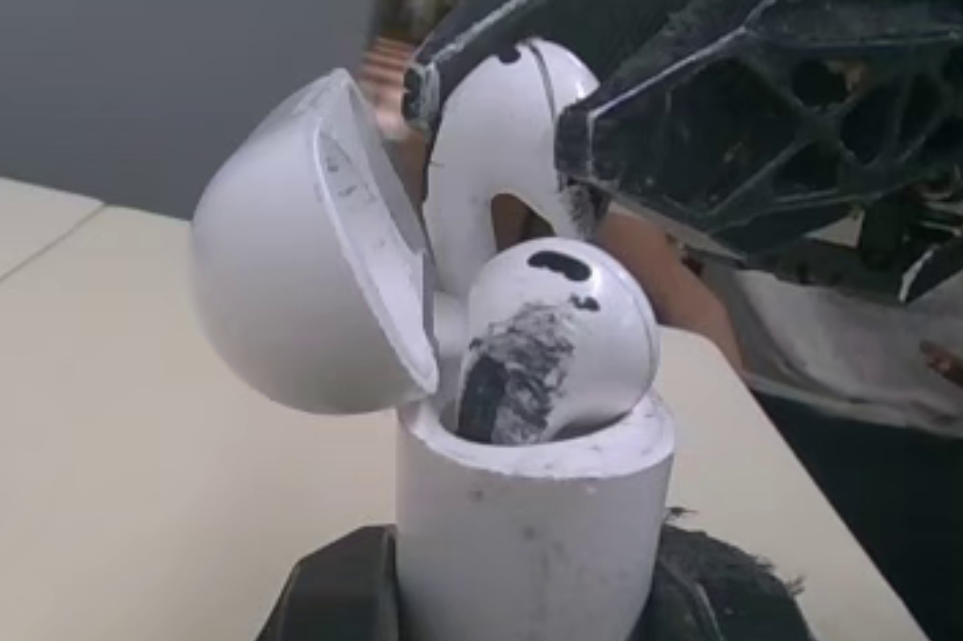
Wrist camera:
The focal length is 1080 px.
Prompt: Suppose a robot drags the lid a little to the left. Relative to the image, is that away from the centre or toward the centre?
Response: away from the centre

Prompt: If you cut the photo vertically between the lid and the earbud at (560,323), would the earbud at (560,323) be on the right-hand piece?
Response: yes

